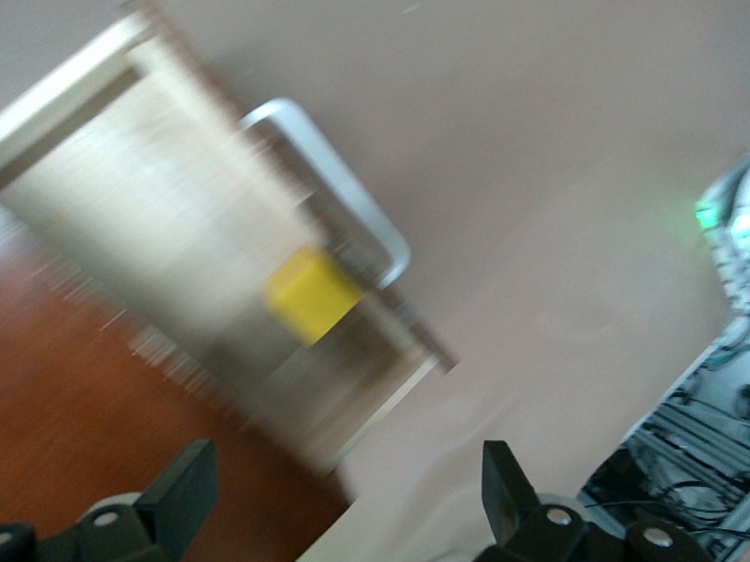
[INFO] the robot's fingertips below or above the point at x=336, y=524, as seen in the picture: Above.
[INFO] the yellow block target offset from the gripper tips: Left 4.5 centimetres, then up 3.7 centimetres, then forward 19.8 centimetres.
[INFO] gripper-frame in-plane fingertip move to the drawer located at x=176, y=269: Left 15.2 centimetres, then up 5.8 centimetres.
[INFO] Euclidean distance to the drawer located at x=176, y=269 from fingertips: 26.2 centimetres.
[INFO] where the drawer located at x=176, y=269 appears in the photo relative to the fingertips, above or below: Above.
